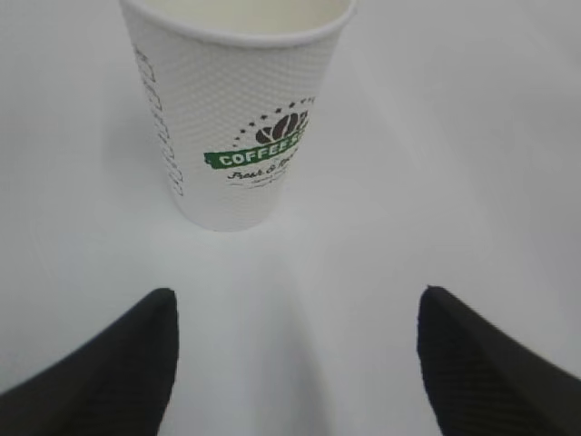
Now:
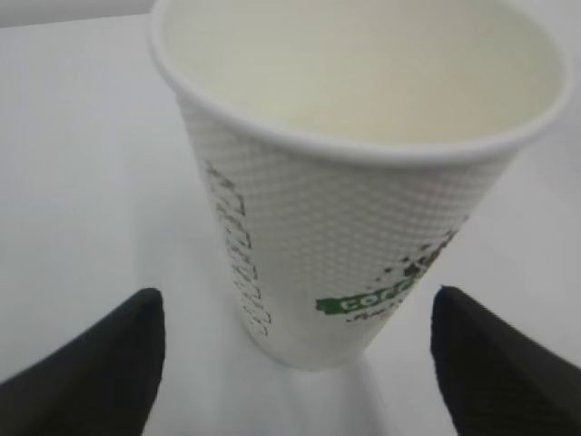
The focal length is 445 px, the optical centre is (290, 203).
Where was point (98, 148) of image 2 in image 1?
[82, 65]
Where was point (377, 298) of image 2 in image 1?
[243, 157]
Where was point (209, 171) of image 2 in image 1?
[136, 52]
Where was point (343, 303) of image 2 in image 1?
[221, 158]
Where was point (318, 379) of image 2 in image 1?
[217, 235]
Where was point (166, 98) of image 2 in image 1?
hidden
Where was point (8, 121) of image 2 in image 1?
[13, 36]
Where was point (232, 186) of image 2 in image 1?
[146, 59]
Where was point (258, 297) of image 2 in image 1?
[172, 157]
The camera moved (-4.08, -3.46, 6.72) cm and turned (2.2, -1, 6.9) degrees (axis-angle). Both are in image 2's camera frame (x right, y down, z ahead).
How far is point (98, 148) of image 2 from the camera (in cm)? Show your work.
Same point in image 1: (82, 65)
Lens distortion: small
Without the rotation = (82, 65) rotated by (-2.2, 1, -6.9) degrees = (80, 109)
Parallax in y = 109 - 148 = -39 px
Pixels from centre = 109 - 203 = -94 px
Depth = (focal length × move down - pixels from centre × move ahead) / parallax = (445 × (-3.46) - (-94) × 6.72) / (-39) = (-1539.7 - (-631.68)) / (-39) = -908.02 / (-39) = 23.3 cm
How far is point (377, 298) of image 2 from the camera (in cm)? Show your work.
Same point in image 1: (243, 157)
Lens distortion: small
Without the rotation = (243, 157) rotated by (-2.2, 1, -6.9) degrees = (247, 180)
Parallax in x = 247 - 377 = -130 px
Pixels from centre = 247 - 290 = -43 px
Depth = (focal length × move right - pixels from centre × move ahead) / parallax = (445 × (-4.08) - (-43) × 6.72) / (-130) = (-1815.6 - (-288.96)) / (-130) = -1526.64 / (-130) = 11.7 cm
